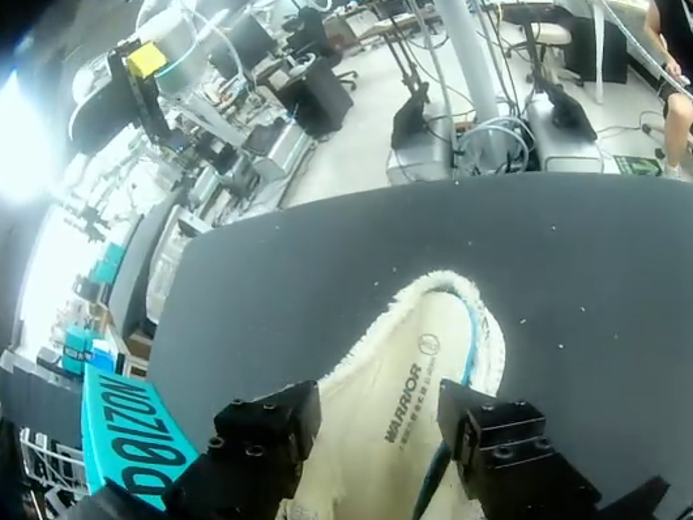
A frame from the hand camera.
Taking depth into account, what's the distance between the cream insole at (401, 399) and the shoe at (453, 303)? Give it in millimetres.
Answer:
58
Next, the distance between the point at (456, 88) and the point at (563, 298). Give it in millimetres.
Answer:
1706
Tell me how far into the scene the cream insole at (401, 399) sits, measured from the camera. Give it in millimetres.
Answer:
120
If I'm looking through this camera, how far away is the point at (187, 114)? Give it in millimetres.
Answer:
1492
